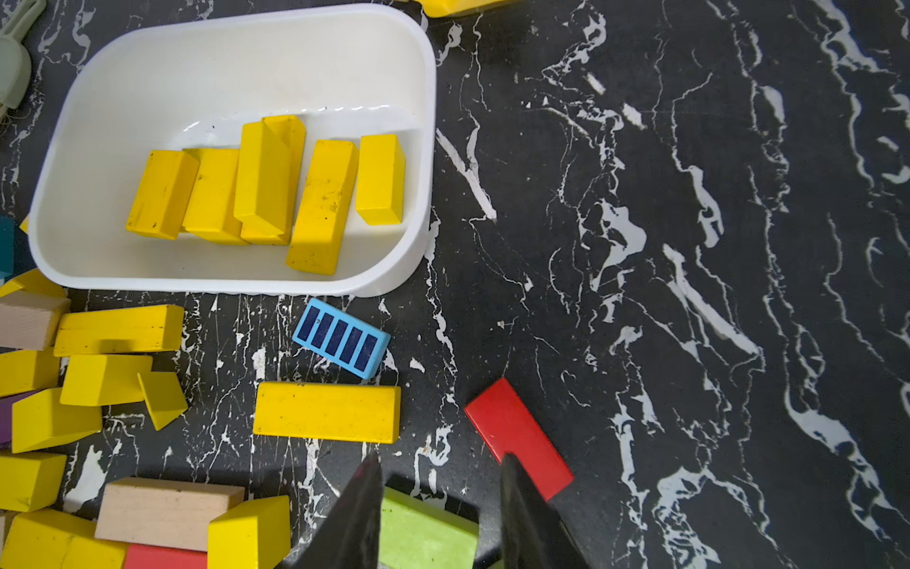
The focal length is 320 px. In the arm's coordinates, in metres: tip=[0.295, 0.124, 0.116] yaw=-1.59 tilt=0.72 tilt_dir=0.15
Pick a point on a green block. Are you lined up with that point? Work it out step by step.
Green block: at (426, 534)
Spot straight below the gripper: (468, 421)
Offset right in the image ≈ -0.023 m
Offset up in the image ≈ -0.053 m
Image right, in the arm's axes = (cos(yaw), sin(yaw)) = (cos(-1.59), sin(-1.59)) = (-0.019, -1.000)
Image up, in the arm's axes = (-sin(yaw), cos(yaw)) = (1.000, -0.019)
Move = offset right * image right + offset up * image up = -0.023 * (-0.019, -1.000) + (-0.053) * (1.000, -0.019) = (-0.053, 0.024) m
Goal = tip + move = (0.295, 0.124) + (-0.053, 0.024) = (0.242, 0.148) m
Length of the move = sqrt((-0.053)^2 + 0.024^2) = 0.058 m
Lined up (within 0.02 m)? 0.058 >= 0.02, so no
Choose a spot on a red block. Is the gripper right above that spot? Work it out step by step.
Red block: at (517, 435)
Spot straight below the gripper: (468, 421)
Offset right in the image ≈ 0.028 m
Offset up in the image ≈ -0.005 m
Image right, in the arm's axes = (cos(yaw), sin(yaw)) = (cos(-1.59), sin(-1.59)) = (-0.019, -1.000)
Image up, in the arm's axes = (-sin(yaw), cos(yaw)) = (1.000, -0.019)
Move = offset right * image right + offset up * image up = 0.028 * (-0.019, -1.000) + (-0.005) * (1.000, -0.019) = (-0.006, -0.028) m
Goal = tip + move = (0.295, 0.124) + (-0.006, -0.028) = (0.289, 0.096) m
Length of the move = sqrt((-0.006)^2 + (-0.028)^2) = 0.029 m
Lined up (within 0.02 m)? 0.029 >= 0.02, so no
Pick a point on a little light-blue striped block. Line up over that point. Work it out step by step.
Little light-blue striped block: at (341, 338)
Spot straight below the gripper: (468, 421)
Offset right in the image ≈ -0.079 m
Offset up in the image ≈ 0.045 m
Image right, in the arm's axes = (cos(yaw), sin(yaw)) = (cos(-1.59), sin(-1.59)) = (-0.019, -1.000)
Image up, in the arm's axes = (-sin(yaw), cos(yaw)) = (1.000, -0.019)
Move = offset right * image right + offset up * image up = -0.079 * (-0.019, -1.000) + 0.045 * (1.000, -0.019) = (0.047, 0.078) m
Goal = tip + move = (0.295, 0.124) + (0.047, 0.078) = (0.342, 0.202) m
Length of the move = sqrt(0.047^2 + 0.078^2) = 0.091 m
Lined up already (within 0.02 m)? 0.091 >= 0.02, so no
